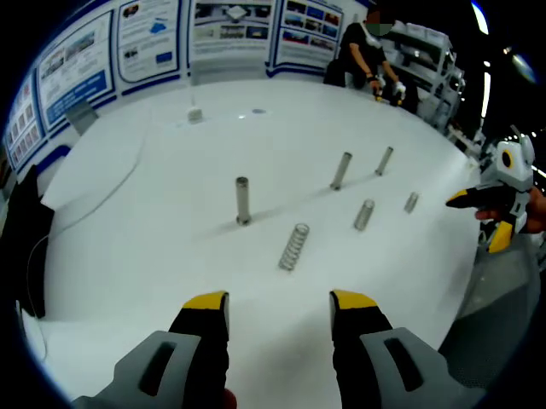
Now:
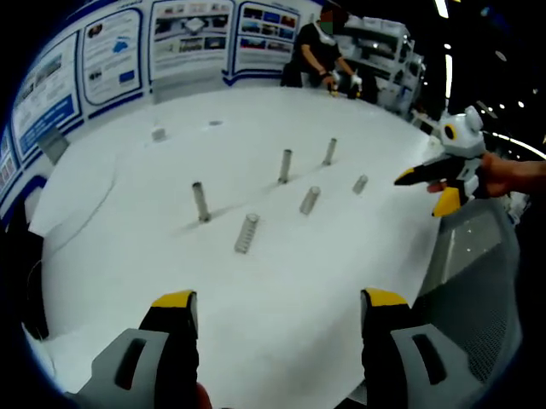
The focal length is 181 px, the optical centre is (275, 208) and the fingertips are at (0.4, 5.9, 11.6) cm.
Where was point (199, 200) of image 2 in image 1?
[241, 198]
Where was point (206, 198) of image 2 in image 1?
[250, 196]
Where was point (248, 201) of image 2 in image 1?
[294, 206]
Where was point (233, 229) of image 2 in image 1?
[277, 238]
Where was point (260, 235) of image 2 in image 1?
[308, 249]
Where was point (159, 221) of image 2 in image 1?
[190, 215]
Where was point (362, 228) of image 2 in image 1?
[411, 252]
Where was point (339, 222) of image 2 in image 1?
[390, 243]
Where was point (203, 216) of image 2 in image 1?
[242, 217]
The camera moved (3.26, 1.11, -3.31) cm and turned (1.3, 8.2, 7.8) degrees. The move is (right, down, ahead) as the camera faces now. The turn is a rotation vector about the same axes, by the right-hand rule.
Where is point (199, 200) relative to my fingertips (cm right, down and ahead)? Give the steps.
Same point in image 1: (241, 198)
Lens distortion: too large to triangulate
Depth by eye ≈ 19.5 cm
Right of the camera ≈ -8.8 cm
Down from the camera ≈ -0.9 cm
From the fingertips = (right, down, depth) - fingertips = (-8.8, -0.9, 19.5) - (0.4, 5.9, 11.6) = (-9.2, -6.8, 7.9) cm
Is that point where the fingertips would close? no
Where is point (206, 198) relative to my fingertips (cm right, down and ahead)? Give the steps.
Same point in image 1: (250, 196)
Lens distortion: too large to triangulate
Depth by eye ≈ 25.3 cm
Right of the camera ≈ -10.2 cm
Down from the camera ≈ -1.5 cm
From the fingertips = (right, down, depth) - fingertips = (-10.2, -1.5, 25.3) - (0.4, 5.9, 11.6) = (-10.6, -7.4, 13.7) cm
Is that point where the fingertips would close? no
